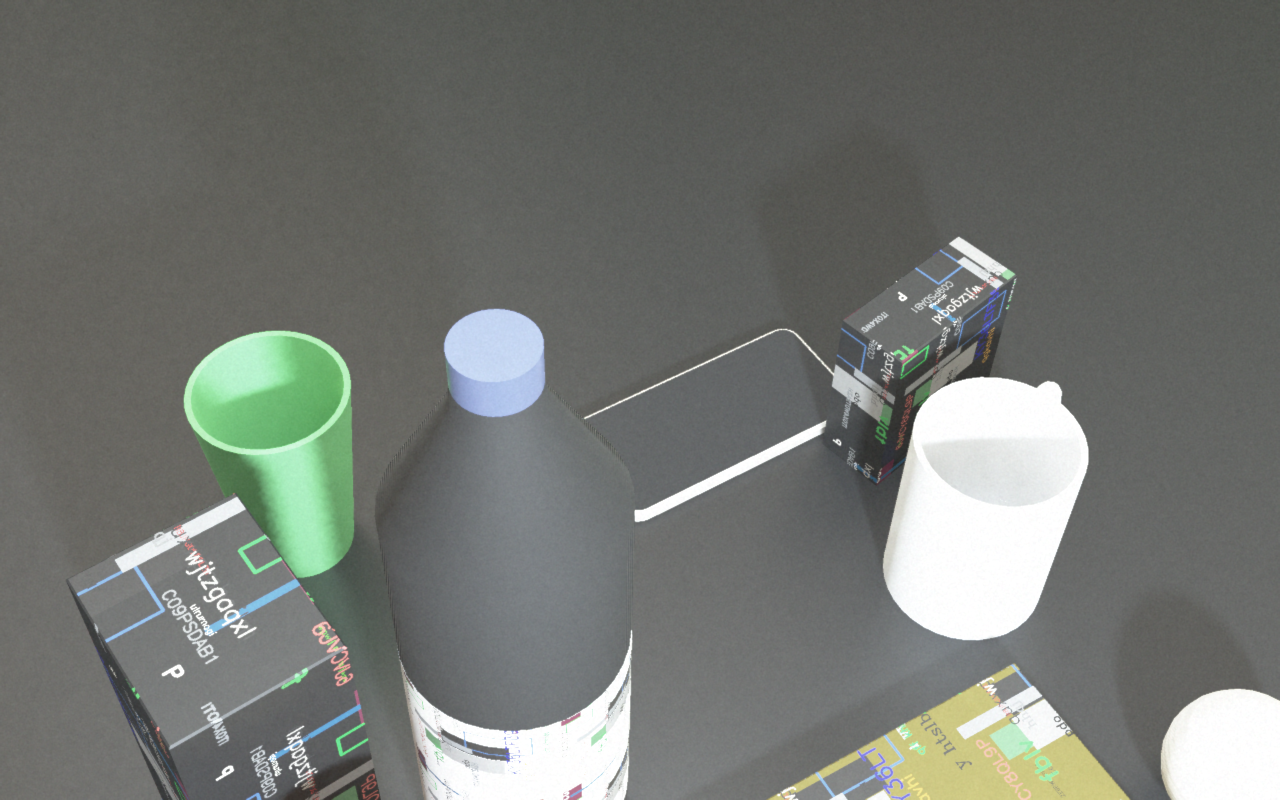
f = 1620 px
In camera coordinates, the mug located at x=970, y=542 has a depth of 73 cm.
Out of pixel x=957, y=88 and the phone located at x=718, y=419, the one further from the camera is pixel x=957, y=88.
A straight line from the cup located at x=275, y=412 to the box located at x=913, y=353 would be 31 cm long.
